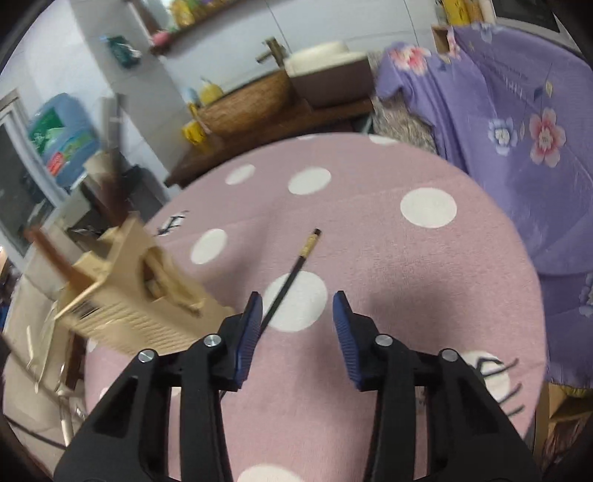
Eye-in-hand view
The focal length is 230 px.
* **the spot at pixel (364, 256) distance from lens (mm):** 231
* **the caddy at pixel (141, 297) range from camera (mm):** 123
* **est. distance the spot at pixel (364, 256) to the caddy at pixel (141, 297) (mm):** 206
* **distance from camera to the spot at pixel (471, 170) (mm):** 475
